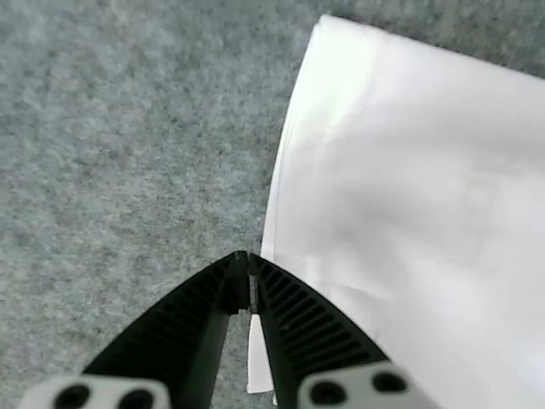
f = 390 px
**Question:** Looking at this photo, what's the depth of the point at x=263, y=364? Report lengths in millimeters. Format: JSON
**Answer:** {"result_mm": 168}

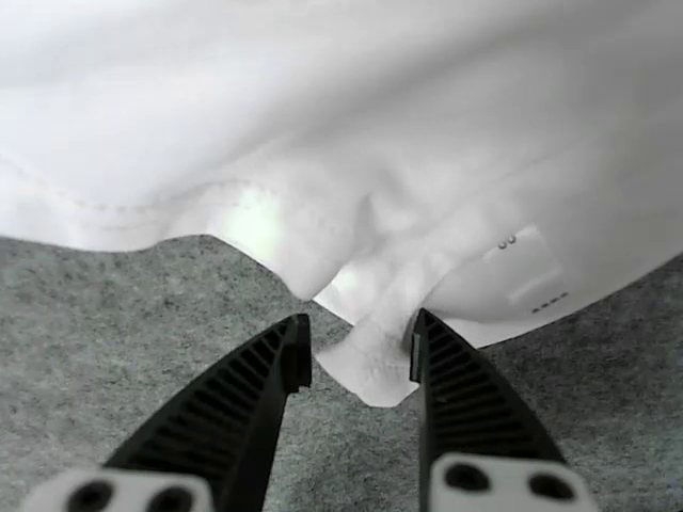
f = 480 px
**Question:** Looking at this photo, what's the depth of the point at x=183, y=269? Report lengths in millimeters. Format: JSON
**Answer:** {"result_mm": 151}

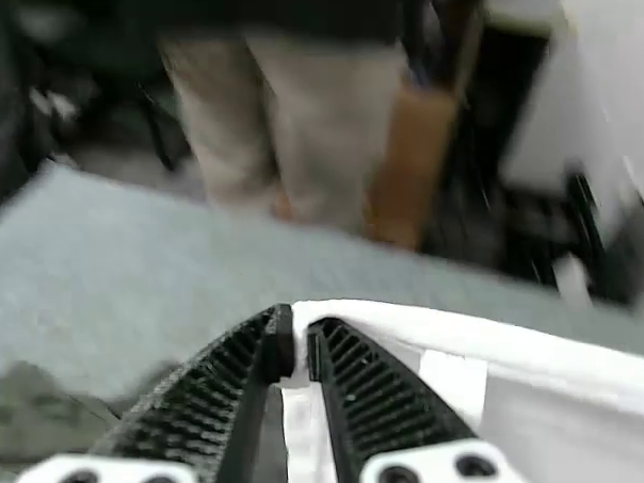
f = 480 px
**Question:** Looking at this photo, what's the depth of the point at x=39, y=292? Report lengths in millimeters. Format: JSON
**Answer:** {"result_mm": 584}

